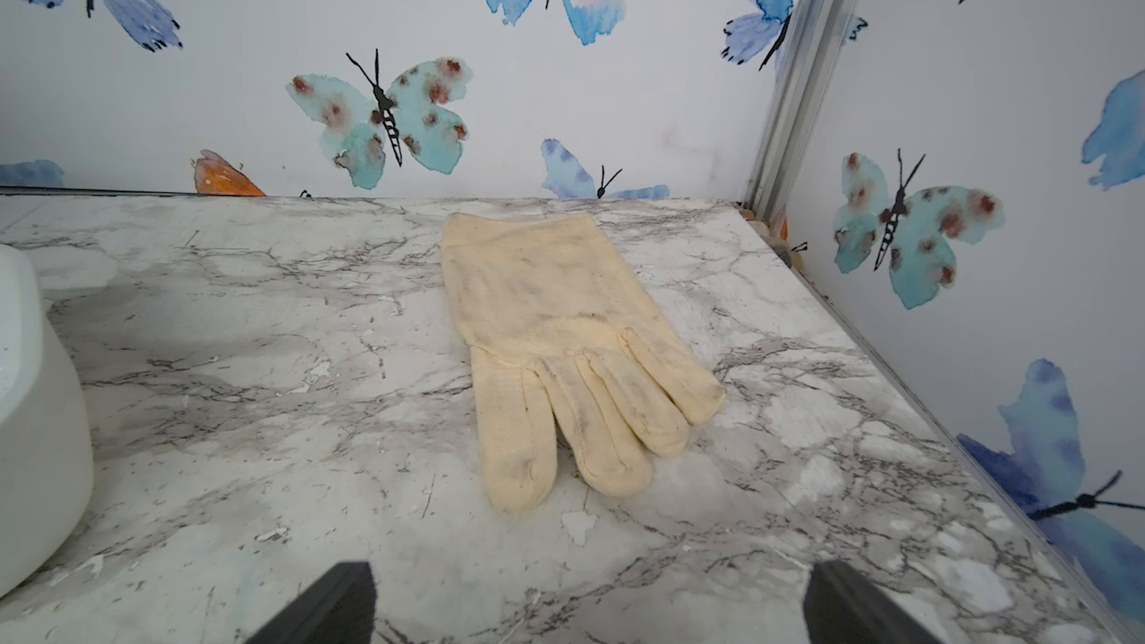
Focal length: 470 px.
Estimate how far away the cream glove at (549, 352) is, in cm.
29.0
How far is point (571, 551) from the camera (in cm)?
19.6
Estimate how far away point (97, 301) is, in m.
0.286
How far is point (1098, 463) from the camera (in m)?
0.249
